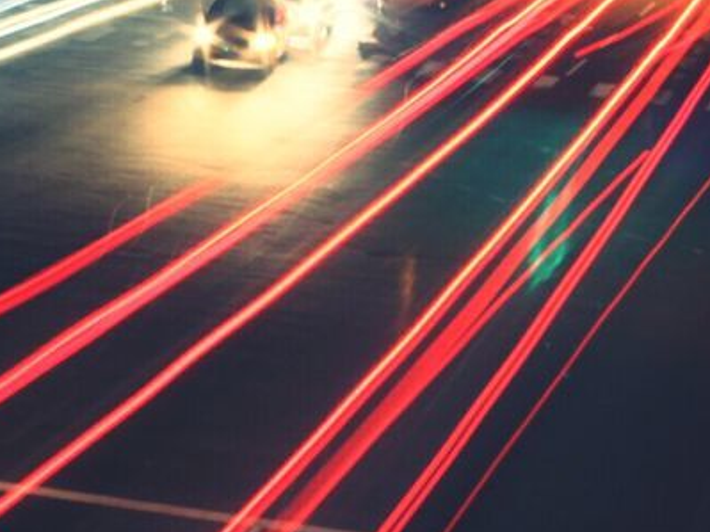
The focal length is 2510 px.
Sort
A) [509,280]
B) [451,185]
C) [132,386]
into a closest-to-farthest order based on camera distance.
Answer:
[132,386], [509,280], [451,185]

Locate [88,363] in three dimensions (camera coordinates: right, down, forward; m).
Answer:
(-2.77, 1.02, 26.07)

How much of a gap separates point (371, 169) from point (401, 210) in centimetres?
314

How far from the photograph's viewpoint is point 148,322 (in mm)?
27978

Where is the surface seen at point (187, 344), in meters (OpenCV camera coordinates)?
(-1.80, 0.85, 27.19)

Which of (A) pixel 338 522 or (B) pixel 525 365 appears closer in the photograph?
(A) pixel 338 522

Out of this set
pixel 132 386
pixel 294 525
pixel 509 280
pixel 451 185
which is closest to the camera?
pixel 294 525

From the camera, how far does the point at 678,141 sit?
43620mm

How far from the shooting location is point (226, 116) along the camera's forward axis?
138ft

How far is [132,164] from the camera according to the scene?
3712cm

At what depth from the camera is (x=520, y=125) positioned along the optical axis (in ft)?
142

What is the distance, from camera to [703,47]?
55313mm

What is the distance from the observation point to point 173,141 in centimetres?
3935

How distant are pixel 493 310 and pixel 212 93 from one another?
1552 cm

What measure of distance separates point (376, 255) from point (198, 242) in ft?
7.45

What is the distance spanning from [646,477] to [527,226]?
11.6 meters

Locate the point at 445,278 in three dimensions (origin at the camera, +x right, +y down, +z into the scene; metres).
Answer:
(1.10, 0.15, 31.22)

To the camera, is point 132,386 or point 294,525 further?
point 132,386

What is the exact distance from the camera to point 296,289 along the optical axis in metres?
30.1

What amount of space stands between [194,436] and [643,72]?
94.8 ft

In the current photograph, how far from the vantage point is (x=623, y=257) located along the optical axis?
33.6 m

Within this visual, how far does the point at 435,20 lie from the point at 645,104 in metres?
9.66

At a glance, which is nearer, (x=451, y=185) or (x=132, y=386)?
(x=132, y=386)
